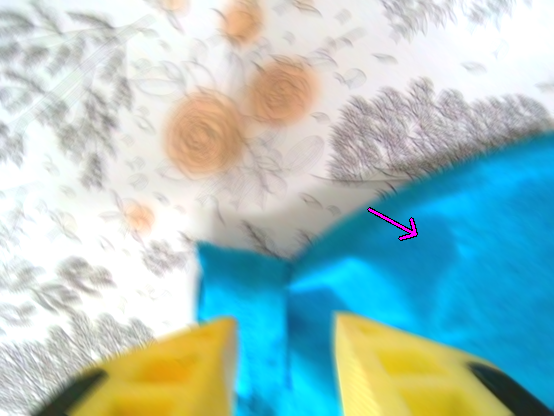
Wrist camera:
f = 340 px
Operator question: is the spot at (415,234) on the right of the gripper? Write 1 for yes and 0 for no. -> 1
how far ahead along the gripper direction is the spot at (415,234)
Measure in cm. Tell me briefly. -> The spot at (415,234): 5.0 centimetres.
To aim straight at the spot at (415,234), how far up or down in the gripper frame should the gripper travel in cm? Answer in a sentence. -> Moving 0.2 centimetres up aligns it.
